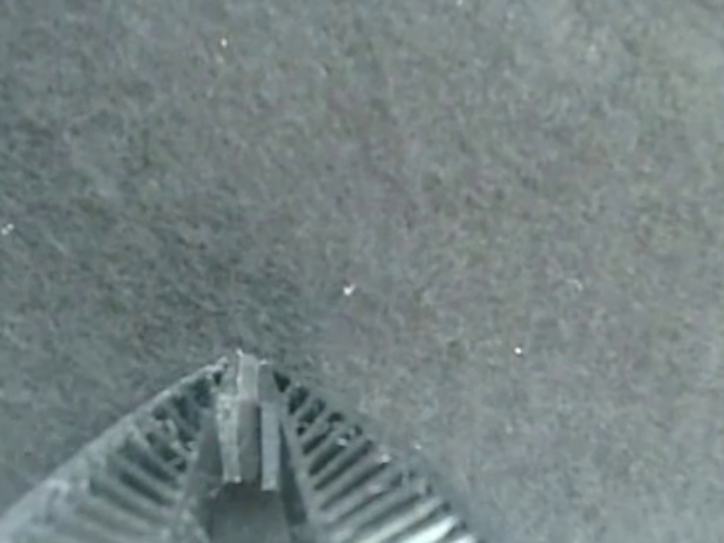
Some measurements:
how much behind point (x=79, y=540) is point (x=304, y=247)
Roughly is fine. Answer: 39 mm behind.
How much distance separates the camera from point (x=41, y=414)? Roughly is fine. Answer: It's roughly 122 mm from the lens.
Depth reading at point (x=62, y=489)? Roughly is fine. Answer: Estimated at 92 mm.
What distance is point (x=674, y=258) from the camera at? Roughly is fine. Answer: 132 mm from the camera.
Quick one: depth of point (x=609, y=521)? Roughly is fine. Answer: 132 mm from the camera.
